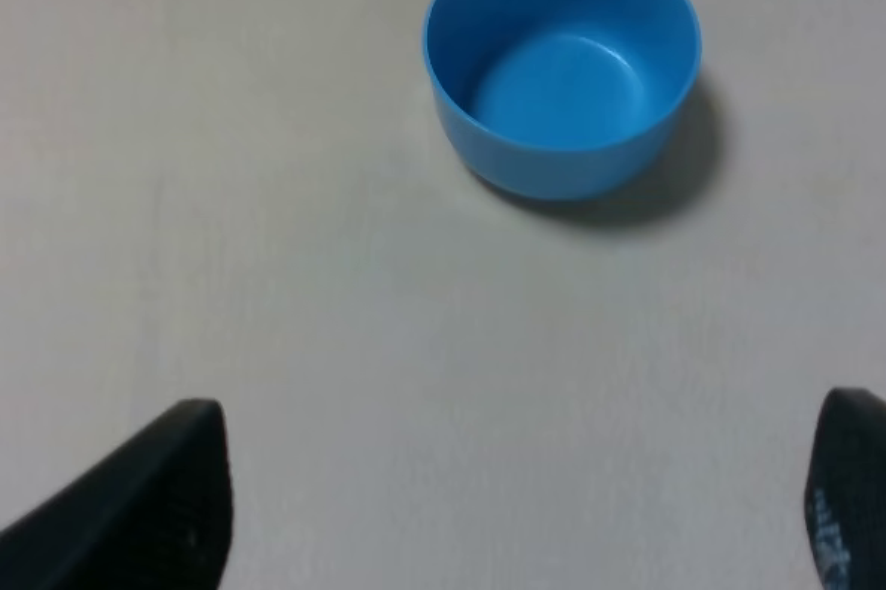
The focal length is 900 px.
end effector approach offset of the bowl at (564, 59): 330 millimetres
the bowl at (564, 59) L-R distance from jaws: right 36 millimetres
